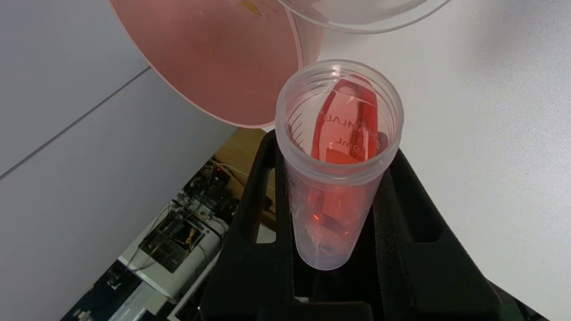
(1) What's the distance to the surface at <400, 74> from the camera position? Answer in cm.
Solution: 23.2 cm
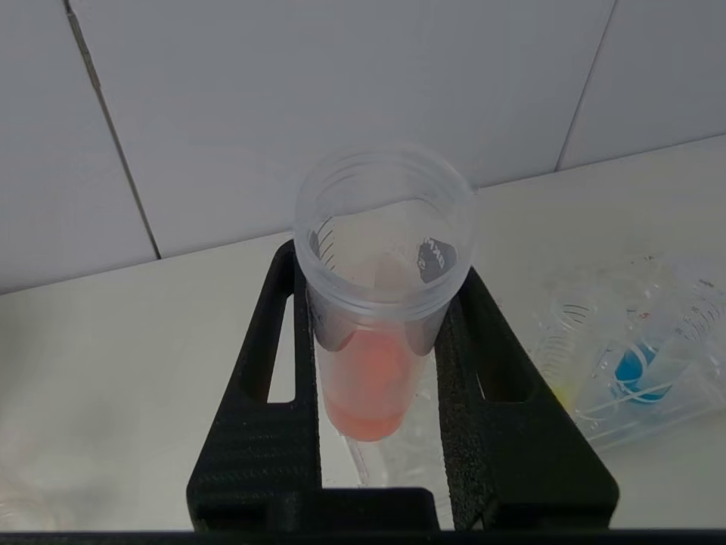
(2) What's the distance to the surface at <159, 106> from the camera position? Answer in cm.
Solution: 32.7 cm
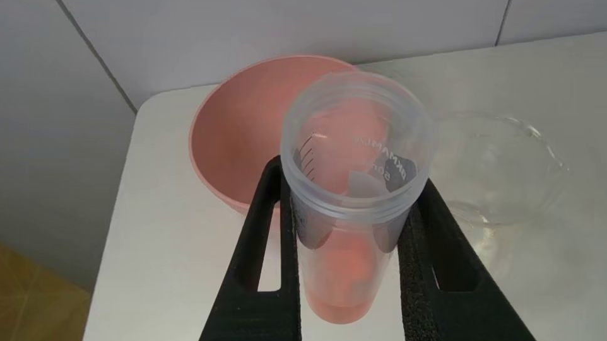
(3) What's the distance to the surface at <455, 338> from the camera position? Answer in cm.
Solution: 6.7 cm
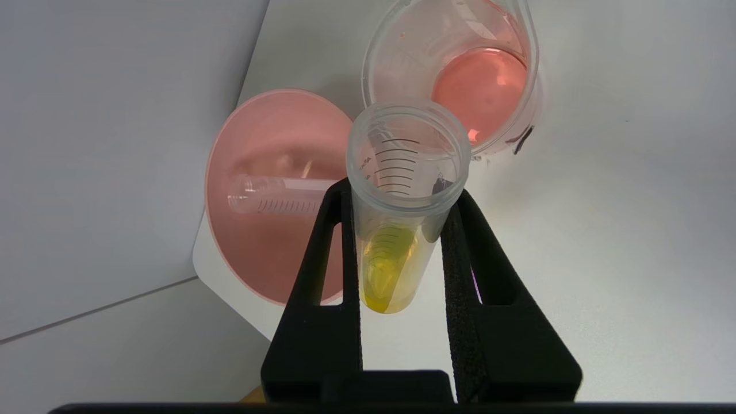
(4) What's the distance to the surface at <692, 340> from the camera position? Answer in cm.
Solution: 22.3 cm
